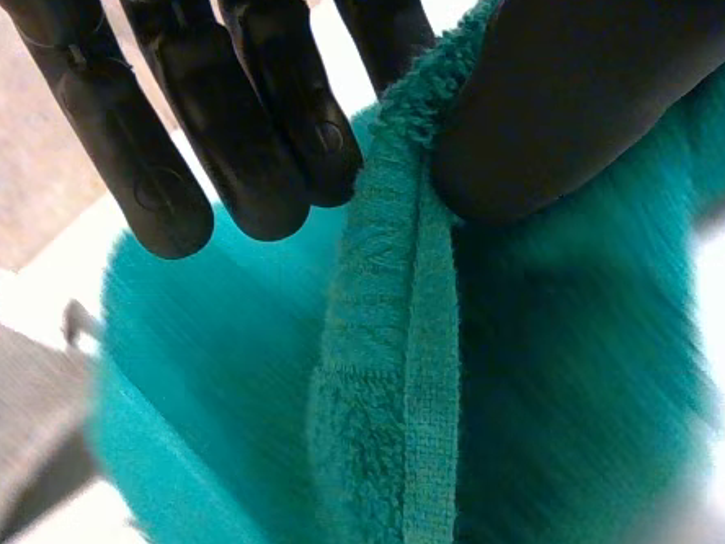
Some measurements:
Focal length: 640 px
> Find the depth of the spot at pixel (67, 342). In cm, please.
24.2 cm.
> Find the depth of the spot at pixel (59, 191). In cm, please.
56.0 cm.
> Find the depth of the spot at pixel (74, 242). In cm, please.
51.9 cm.
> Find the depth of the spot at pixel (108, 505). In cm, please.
20.7 cm.
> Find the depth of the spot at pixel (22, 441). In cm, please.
20.4 cm.
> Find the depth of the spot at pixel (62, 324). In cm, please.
24.2 cm.
